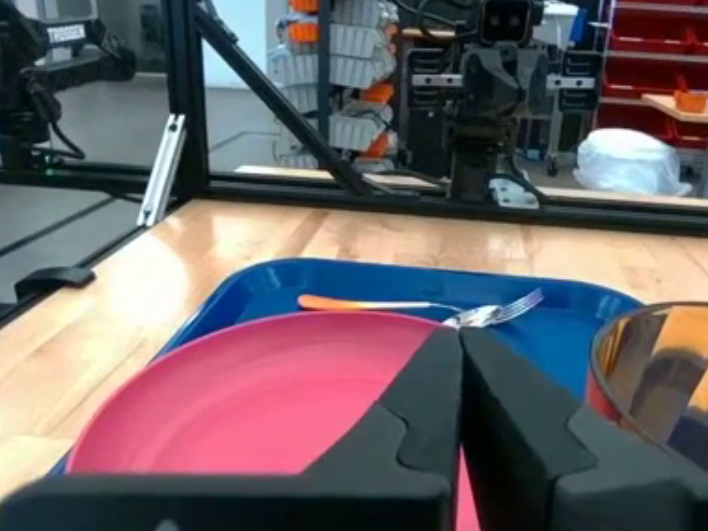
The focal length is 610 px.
closest between the spot at pixel [308, 498] and the spot at pixel [345, 101] - The spot at pixel [308, 498]
range to the spot at pixel [69, 351] - 17.4 inches
viewer distance to the spot at pixel [120, 448] - 12.0 inches
viewer distance to the spot at pixel [13, 379] - 16.0 inches
farther target (the spot at pixel [412, 95], the spot at pixel [271, 174]) - The spot at pixel [271, 174]
point-to-point distance the spot at pixel [69, 351]–the spot at pixel [345, 101] - 105.6 inches
